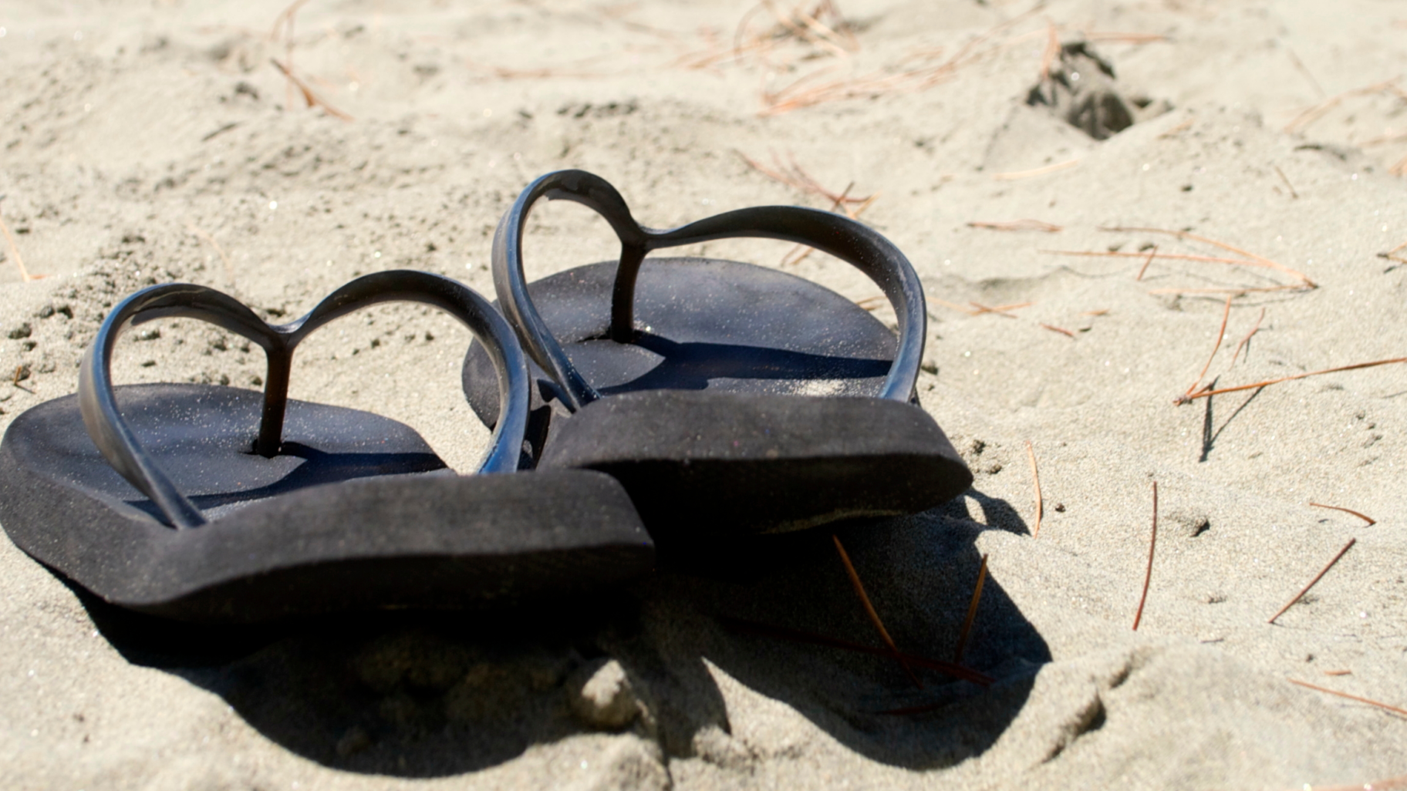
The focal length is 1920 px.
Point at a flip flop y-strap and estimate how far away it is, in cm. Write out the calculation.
Position in the image: (281, 365)
Edge pixels: (83, 393), (514, 338)
Apparent span = √((514 − 83)² + (393 − 338)²) = 434 px
True span ≈ 13.3 cm
Distance from the camera = focal length × true span ÷ apparent span = 1920 × 13.3 ÷ 434 = 58.8 cm
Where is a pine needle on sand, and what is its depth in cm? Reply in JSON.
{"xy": [1337, 369], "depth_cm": 70.8}
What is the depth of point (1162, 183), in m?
0.860
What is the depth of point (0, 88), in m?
0.947
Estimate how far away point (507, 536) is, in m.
0.480
